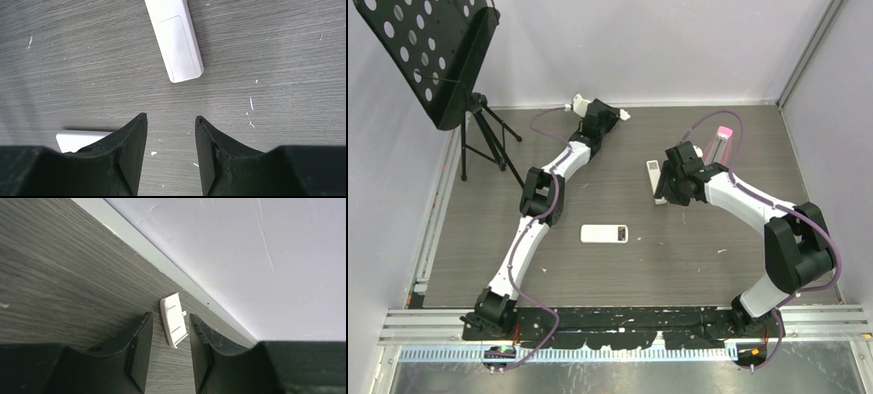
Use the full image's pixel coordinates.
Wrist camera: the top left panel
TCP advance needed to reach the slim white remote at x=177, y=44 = 0.068 m
